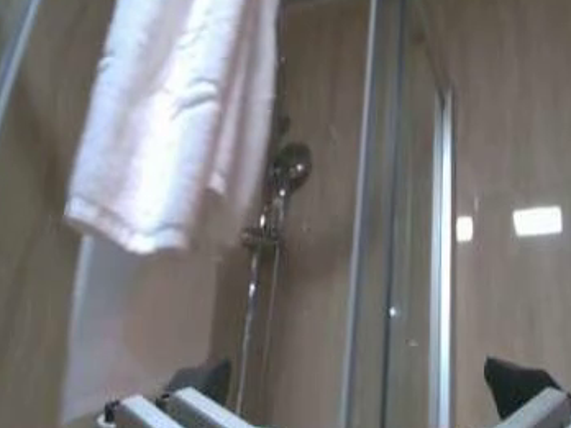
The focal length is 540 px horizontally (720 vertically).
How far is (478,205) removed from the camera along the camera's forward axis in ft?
3.88

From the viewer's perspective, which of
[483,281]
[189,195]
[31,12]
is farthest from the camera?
[483,281]

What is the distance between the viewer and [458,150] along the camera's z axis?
125.9cm

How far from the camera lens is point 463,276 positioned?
1144mm

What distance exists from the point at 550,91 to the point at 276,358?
0.81 meters

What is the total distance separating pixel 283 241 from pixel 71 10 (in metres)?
0.69

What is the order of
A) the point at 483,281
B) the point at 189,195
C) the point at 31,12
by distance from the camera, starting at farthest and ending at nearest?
1. the point at 483,281
2. the point at 31,12
3. the point at 189,195

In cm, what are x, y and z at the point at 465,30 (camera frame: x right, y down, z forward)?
(48.0, -36.9, 137.5)

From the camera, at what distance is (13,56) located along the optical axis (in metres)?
0.73

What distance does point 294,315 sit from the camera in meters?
1.33

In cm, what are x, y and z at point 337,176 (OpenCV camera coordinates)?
(14.0, -7.7, 141.1)

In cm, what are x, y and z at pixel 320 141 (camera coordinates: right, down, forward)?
(10.1, -15.2, 147.7)

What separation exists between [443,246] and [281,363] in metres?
0.44

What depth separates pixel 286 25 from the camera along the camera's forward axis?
1718mm

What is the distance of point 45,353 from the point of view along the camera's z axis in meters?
1.27

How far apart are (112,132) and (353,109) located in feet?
3.37

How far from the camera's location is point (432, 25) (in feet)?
3.84

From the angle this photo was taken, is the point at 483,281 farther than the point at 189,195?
Yes

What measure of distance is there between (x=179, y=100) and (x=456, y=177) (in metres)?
0.87

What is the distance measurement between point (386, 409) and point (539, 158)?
0.65 meters

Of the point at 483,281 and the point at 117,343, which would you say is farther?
the point at 483,281

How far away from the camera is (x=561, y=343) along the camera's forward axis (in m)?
1.00

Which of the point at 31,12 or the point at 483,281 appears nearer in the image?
the point at 31,12
